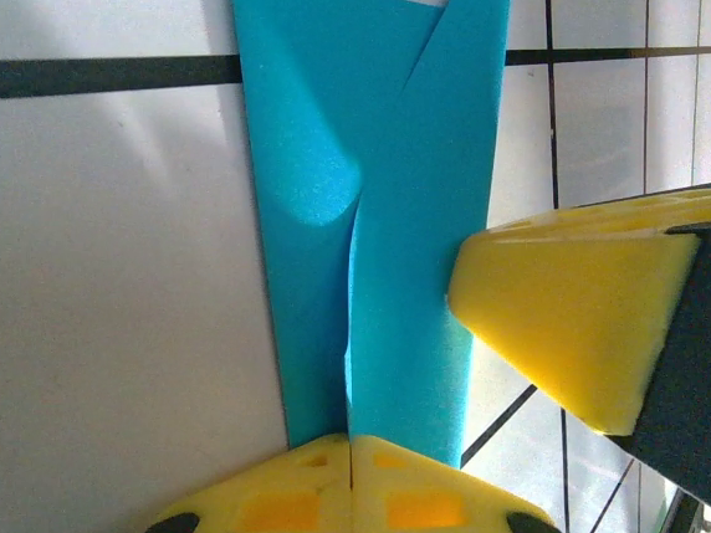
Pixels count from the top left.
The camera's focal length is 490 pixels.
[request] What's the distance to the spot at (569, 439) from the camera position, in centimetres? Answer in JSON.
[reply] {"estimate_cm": 19.0}
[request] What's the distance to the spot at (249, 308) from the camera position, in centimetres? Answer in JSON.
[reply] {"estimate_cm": 7.9}
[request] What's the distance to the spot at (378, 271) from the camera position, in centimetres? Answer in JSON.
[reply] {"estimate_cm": 9.6}
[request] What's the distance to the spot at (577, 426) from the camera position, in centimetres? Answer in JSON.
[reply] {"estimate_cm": 19.4}
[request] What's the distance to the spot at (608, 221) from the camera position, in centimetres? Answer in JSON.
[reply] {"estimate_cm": 9.3}
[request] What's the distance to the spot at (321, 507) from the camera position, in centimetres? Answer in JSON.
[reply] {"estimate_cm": 6.6}
